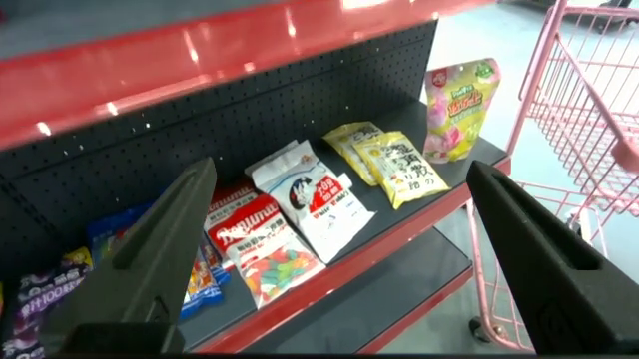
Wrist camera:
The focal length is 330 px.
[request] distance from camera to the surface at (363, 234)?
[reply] 587 mm
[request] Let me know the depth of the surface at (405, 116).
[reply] 836 mm
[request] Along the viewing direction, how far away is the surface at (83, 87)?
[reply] 182 mm
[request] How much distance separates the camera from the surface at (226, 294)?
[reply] 504 mm
